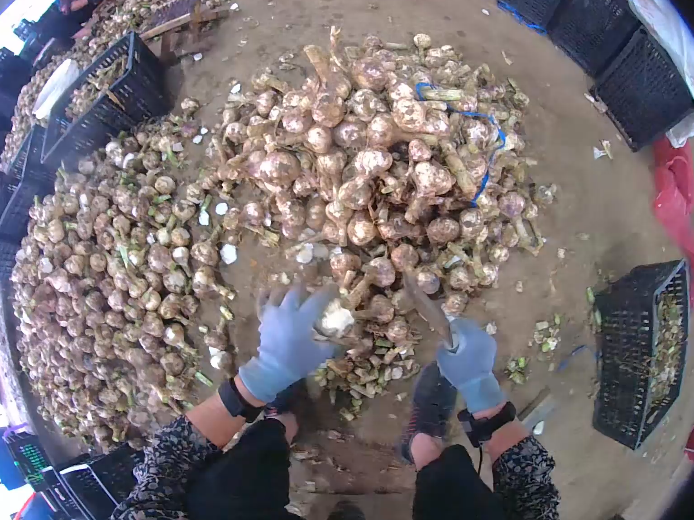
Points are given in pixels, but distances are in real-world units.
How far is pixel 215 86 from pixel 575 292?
117.5cm

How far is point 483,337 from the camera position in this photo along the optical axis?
0.342 meters

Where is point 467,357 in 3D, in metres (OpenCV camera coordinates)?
(0.165, 0.132, 0.338)

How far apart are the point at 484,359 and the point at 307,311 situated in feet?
0.813

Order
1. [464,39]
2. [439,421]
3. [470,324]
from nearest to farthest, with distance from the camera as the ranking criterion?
[470,324], [439,421], [464,39]

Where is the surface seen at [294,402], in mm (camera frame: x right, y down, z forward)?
(-109, 309, 541)

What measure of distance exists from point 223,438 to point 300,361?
0.520 ft

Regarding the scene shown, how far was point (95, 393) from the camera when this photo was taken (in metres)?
0.453

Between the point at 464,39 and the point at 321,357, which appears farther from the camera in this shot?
the point at 464,39

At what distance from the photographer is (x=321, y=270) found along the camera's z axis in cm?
57.4

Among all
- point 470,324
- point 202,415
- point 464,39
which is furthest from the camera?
point 464,39

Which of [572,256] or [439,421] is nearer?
[439,421]

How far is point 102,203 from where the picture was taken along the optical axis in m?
0.498

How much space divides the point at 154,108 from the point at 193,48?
297 mm

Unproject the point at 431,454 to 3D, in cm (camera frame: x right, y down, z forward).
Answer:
(16.8, 37.2, 42.0)

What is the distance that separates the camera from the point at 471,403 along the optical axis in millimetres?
334

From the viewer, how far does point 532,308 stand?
0.556 m

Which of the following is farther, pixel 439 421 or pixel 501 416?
pixel 439 421

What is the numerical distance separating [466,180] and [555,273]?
407 mm

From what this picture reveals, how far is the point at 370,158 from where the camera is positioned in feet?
1.251

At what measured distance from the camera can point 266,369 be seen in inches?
12.09

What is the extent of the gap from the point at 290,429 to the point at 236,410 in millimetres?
249

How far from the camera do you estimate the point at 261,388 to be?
0.295m
